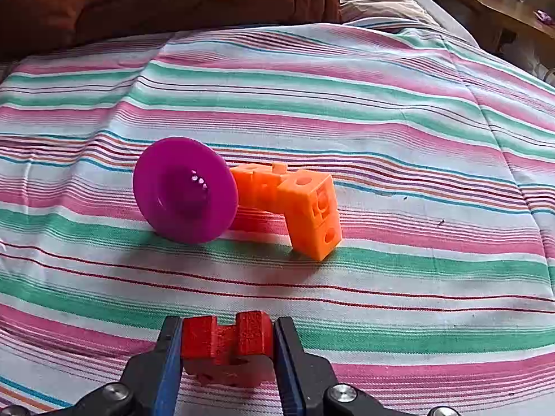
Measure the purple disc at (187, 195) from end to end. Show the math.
Actual size ~ 5.5 cm
Endpoints: (160, 140), (210, 240)
Size in pixels = sqrt((210 - 160)**2 + (240 - 140)**2) = 112 px
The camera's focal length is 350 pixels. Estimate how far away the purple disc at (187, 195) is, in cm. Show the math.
Depth = focal length * actual size / size in pixels = 350 * 5.5 / 112 = 17.2 cm
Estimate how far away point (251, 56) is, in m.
0.302
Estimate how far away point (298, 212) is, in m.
0.155
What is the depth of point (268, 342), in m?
0.107
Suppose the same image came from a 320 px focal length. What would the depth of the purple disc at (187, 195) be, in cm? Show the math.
Depth = focal length * actual size / size in pixels = 320 * 5.5 / 112 = 15.7 cm
